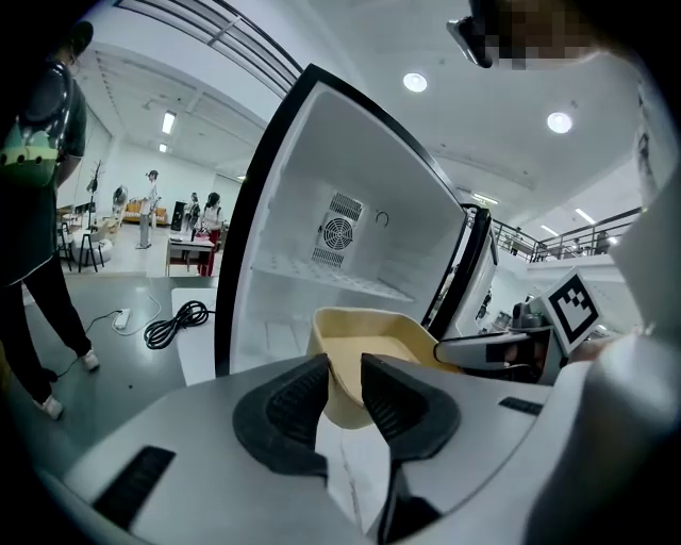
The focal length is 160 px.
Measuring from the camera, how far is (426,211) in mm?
371

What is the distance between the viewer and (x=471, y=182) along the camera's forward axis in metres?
3.991

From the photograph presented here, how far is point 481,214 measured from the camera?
10.99 inches

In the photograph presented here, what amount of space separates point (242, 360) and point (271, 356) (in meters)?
0.056

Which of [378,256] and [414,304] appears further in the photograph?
[378,256]

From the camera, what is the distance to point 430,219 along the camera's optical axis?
373mm

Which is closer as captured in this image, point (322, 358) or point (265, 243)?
point (322, 358)

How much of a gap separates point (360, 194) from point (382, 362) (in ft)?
1.343

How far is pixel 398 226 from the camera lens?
18.34 inches

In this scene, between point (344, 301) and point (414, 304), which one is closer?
point (414, 304)

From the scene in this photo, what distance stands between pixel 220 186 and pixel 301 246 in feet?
16.115

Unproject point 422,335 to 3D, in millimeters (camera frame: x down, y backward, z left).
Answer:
(81, -189, -106)

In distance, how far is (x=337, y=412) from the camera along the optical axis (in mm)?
107

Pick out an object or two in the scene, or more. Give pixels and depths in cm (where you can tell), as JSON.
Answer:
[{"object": "container", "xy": [371, 336], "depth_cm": 19.7}, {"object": "black cable", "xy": [176, 318]}]

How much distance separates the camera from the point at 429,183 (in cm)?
25.5

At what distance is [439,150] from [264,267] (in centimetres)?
613.1

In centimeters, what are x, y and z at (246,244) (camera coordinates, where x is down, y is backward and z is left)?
(-3.1, -15.2, 9.9)

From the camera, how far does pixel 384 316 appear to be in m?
0.198
